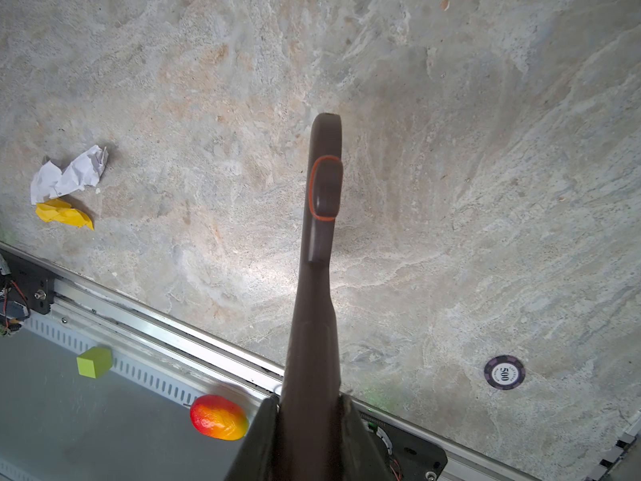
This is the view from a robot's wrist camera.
Input: i need the depth for the spot at [273, 320]
(Unit: mm)
Output: 346 millimetres
Input: In this picture, how far from the camera is the spot at [407, 418], in mm?
Output: 342 millimetres
Input: Please report the distance between the lens and the spot at [236, 227]. (Unit: mm)
Output: 331 millimetres
Input: Which of these is closer to the viewer: the spot at [28, 443] or the spot at [505, 291]?
Output: The spot at [505, 291]
